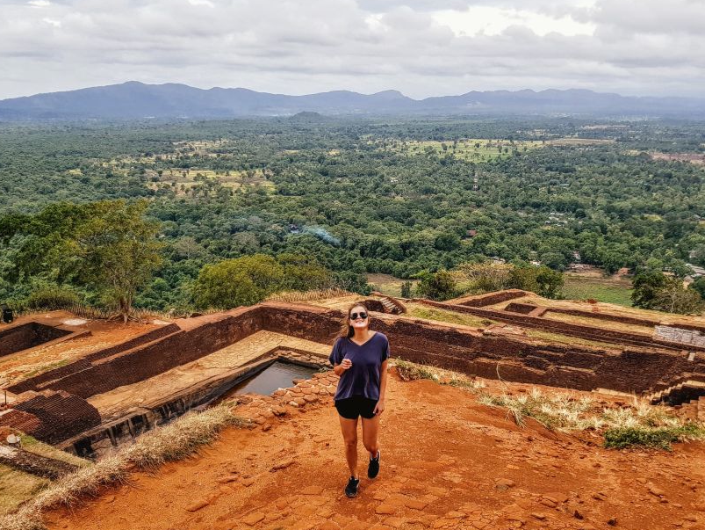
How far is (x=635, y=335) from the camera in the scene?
14878mm

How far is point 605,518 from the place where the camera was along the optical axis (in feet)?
16.4

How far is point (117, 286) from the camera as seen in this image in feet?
53.8

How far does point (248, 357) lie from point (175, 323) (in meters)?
2.32

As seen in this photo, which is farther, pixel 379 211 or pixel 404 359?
pixel 379 211

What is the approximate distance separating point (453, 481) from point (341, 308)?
11934 mm

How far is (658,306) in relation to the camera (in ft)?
78.8

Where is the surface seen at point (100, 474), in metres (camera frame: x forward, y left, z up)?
(6.17, 2.87, -2.38)

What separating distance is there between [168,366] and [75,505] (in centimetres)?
912

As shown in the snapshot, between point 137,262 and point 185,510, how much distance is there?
12117 millimetres

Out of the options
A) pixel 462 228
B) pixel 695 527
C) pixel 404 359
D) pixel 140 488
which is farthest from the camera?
pixel 462 228

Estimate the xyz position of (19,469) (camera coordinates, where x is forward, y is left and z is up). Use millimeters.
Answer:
(7354, 4514, -2775)

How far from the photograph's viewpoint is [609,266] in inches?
1619

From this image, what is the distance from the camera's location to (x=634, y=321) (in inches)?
675

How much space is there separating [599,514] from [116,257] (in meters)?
14.4

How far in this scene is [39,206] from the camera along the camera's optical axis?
165 feet

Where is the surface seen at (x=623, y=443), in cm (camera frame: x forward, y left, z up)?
(718, -357, -234)

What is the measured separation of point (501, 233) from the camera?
49.1 metres

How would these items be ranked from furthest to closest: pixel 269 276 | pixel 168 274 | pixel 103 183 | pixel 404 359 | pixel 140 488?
pixel 103 183
pixel 168 274
pixel 269 276
pixel 404 359
pixel 140 488

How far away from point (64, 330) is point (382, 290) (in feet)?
72.7

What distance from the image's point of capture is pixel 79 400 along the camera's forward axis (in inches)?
411

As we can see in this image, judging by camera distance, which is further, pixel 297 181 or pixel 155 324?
pixel 297 181
